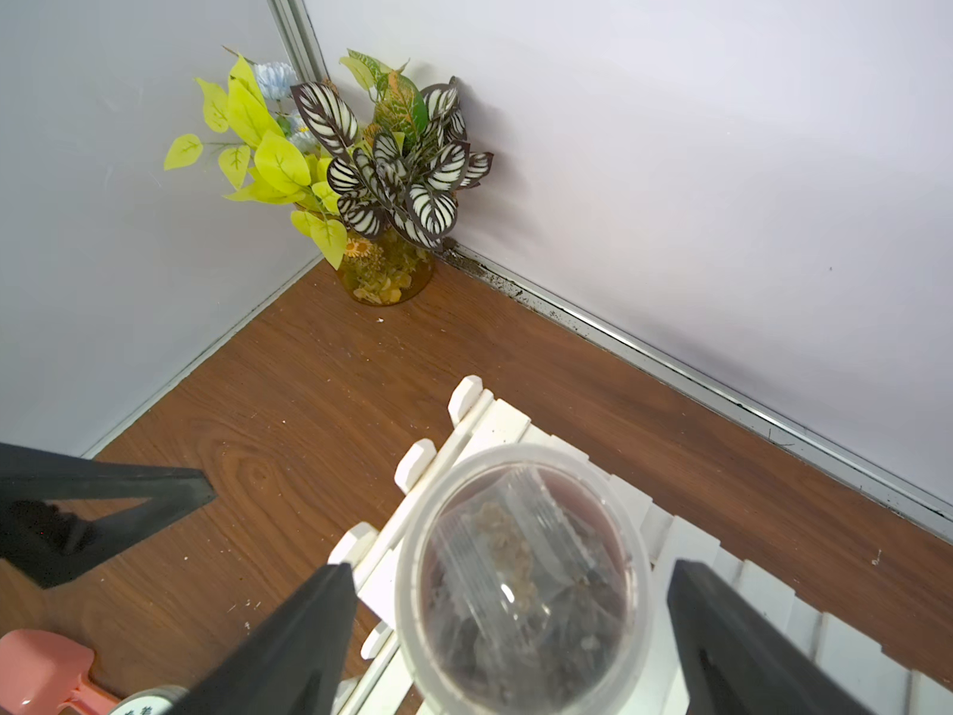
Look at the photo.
What move in the plane normal to the approach direction makes the tool tip face the lid at (522, 599) head-on? [m] Roughly is fine. Return JSON. Count right and up as positive.
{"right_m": 0.00, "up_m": -0.01}

How far do the fingertips need to slide left or right to match up with the potted plant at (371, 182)? [m] Roughly is fine. Return JSON. Use signs: + is right.
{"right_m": -0.12}

